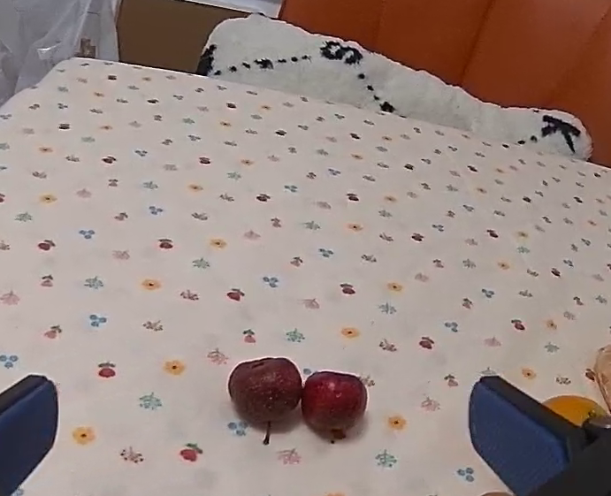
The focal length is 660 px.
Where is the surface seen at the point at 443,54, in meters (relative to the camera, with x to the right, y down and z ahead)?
(0.181, -0.250, 0.819)

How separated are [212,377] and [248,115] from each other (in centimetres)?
24.1

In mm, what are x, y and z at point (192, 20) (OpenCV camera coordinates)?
(-272, -554, 1524)

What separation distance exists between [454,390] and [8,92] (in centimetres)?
145.7

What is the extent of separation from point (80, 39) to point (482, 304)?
4.327 ft

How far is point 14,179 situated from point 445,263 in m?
0.232

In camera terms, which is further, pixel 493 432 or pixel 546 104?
pixel 546 104

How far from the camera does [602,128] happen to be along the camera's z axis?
0.707 metres

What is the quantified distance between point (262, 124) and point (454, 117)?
364mm

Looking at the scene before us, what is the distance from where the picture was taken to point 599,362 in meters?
0.299

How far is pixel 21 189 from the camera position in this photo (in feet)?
1.017

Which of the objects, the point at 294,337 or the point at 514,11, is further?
the point at 514,11

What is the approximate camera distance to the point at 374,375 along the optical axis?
0.268m

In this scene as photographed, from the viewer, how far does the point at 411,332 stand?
29.5 centimetres

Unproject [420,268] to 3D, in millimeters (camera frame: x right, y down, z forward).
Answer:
(60, 11, 340)

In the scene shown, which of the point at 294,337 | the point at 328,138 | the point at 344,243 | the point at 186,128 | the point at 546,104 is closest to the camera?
the point at 294,337

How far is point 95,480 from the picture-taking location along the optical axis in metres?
0.195

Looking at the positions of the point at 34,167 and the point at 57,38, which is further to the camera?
the point at 57,38

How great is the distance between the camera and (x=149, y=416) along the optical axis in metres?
0.221

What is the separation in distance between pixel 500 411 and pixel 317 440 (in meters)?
0.120

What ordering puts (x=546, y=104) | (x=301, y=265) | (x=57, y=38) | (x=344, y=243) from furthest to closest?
1. (x=57, y=38)
2. (x=546, y=104)
3. (x=344, y=243)
4. (x=301, y=265)

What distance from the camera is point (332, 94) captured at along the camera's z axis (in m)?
0.726

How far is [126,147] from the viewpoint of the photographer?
36.9 centimetres
